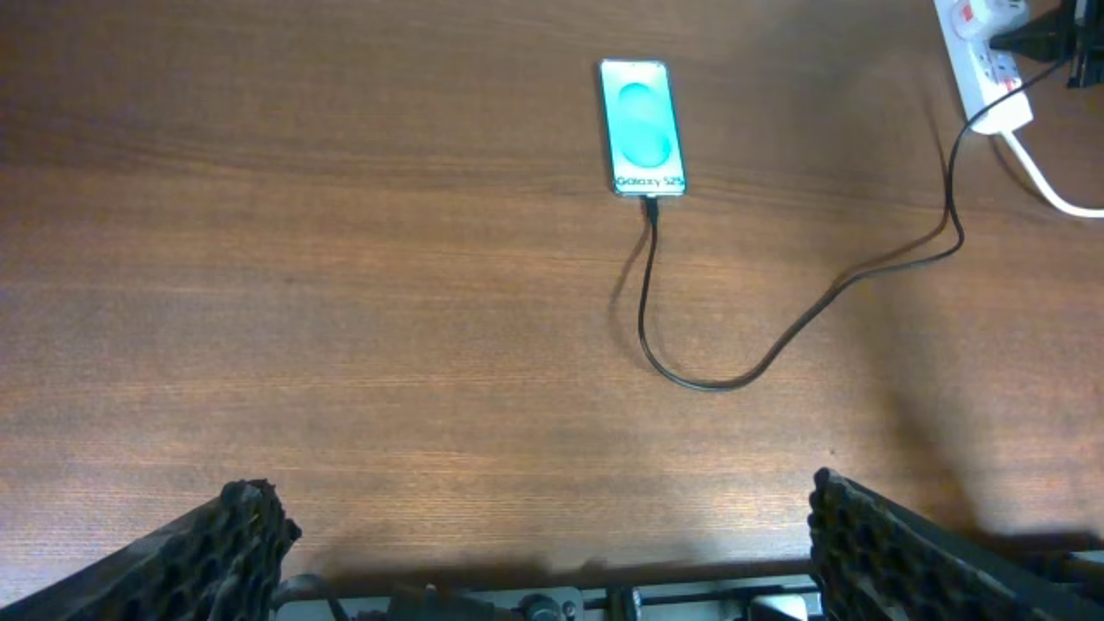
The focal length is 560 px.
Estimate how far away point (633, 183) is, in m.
0.514
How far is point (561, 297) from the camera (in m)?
0.476
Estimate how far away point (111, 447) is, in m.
0.387
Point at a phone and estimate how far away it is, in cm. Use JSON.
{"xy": [642, 128], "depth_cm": 53.3}
